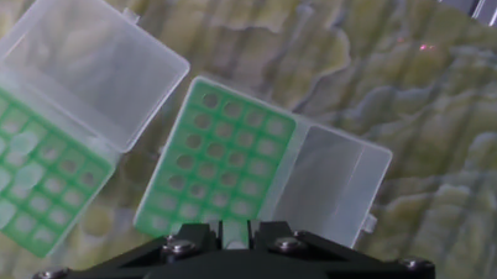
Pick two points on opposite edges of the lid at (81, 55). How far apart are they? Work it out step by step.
True size ≈ 15.3 cm
Edge pixels: (25, 15), (157, 110)
Apparent size = √((157 - 25)² + (110 - 15)²) = 163 px
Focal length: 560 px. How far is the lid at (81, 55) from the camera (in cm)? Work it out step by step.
Distance from the camera = focal length · true size / apparent size = 560 · 15.3 / 163 = 52.6 cm
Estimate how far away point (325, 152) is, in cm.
50.6
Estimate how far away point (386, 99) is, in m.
0.558
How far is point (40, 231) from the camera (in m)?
0.413
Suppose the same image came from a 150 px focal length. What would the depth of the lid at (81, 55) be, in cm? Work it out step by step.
Distance from the camera = focal length · true size / apparent size = 150 · 15.3 / 163 = 14.1 cm
